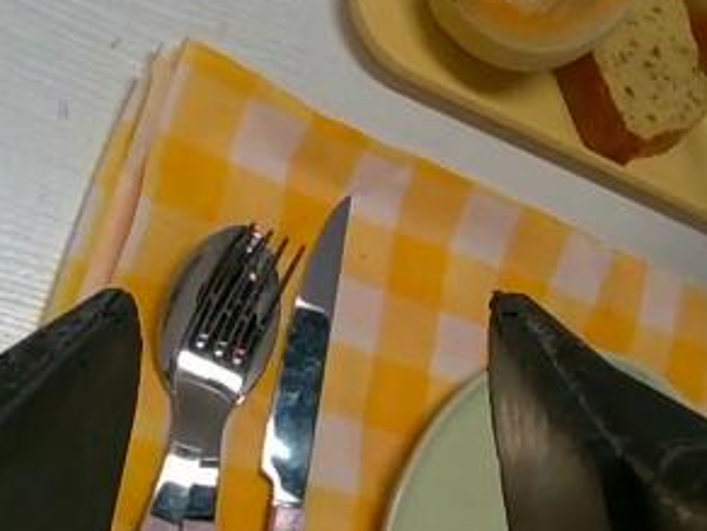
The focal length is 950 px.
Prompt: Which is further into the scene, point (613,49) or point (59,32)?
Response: Point (613,49).

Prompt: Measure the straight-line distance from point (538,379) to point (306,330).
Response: 24.4 centimetres.

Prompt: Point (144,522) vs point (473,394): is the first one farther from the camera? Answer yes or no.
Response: No.

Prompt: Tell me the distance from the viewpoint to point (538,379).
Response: 10.9 centimetres.

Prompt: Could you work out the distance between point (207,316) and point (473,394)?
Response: 11.7 centimetres.

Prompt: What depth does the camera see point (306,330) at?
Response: 35.0 centimetres.

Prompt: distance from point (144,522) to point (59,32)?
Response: 16.9 centimetres.

